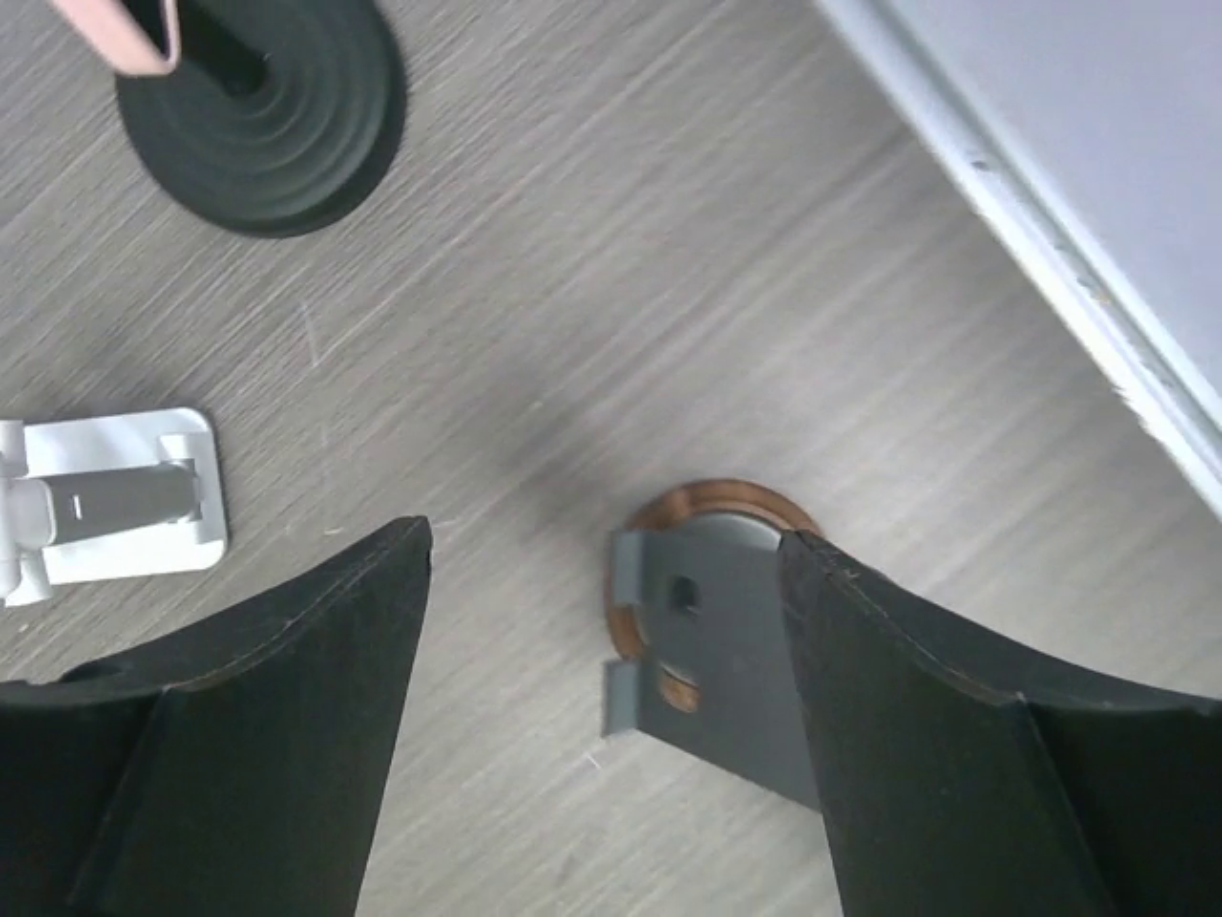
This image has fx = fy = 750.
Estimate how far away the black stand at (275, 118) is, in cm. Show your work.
True span ≈ 10.9 cm
Opposite edges: (123, 118), (403, 118)
Span in the image = 403 - 123 = 280 px
Depth = focal length * true span / span in the image = 750 * 10.9 / 280 = 29.2 cm
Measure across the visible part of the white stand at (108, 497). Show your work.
True span ≈ 6.6 cm
Opposite edges: (103, 418), (114, 578)
Span in the image = sqrt((114 - 103)^2 + (578 - 418)^2) = 160 px
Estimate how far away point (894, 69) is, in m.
0.288
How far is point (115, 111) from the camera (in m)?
0.303
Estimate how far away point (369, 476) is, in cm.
30.5
